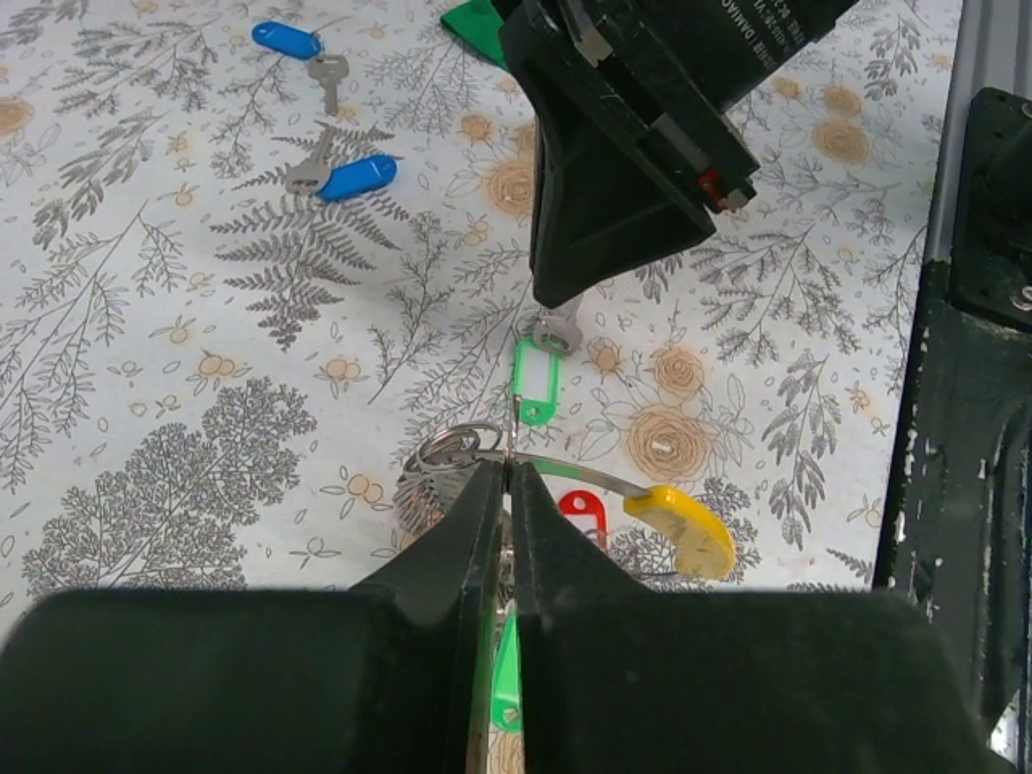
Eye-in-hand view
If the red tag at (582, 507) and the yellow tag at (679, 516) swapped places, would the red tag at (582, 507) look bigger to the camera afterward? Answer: Yes.
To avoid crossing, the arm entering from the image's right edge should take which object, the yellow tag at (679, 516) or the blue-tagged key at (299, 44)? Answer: The yellow tag.
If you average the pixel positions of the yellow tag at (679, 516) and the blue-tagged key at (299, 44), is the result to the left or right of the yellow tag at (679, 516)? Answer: Left.
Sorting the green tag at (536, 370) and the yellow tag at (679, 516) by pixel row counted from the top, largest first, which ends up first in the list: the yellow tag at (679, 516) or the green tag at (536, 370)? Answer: The yellow tag.
